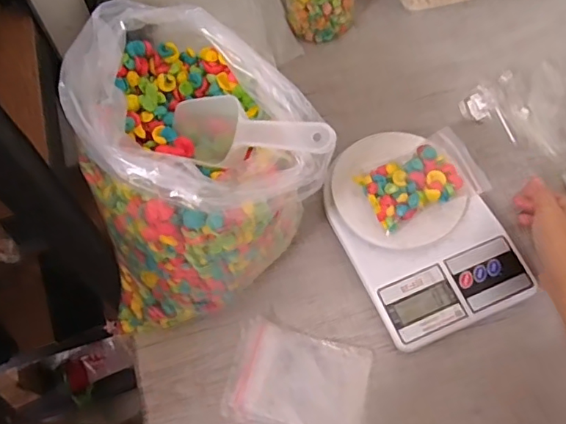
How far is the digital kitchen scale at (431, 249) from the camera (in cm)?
54.2
